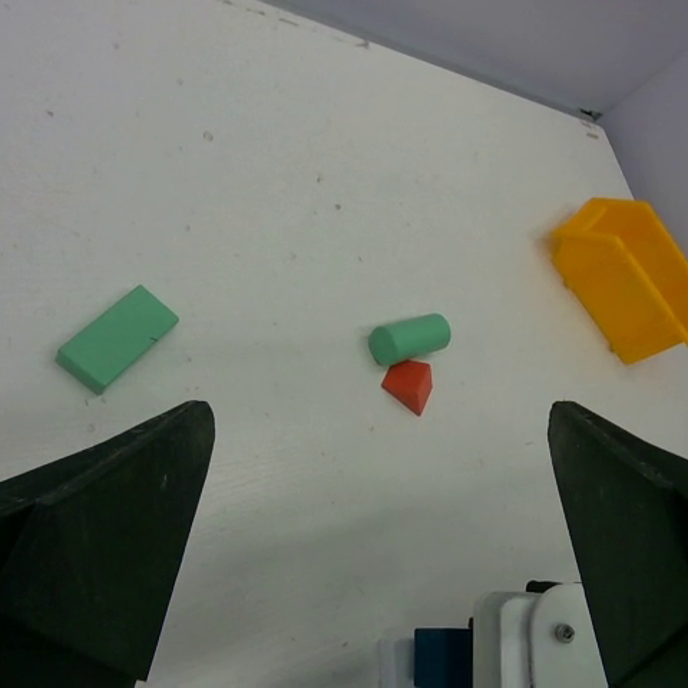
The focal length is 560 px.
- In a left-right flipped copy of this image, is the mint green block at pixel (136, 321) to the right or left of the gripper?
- Right.
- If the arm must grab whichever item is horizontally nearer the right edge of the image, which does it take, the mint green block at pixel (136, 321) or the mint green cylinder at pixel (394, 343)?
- The mint green cylinder.
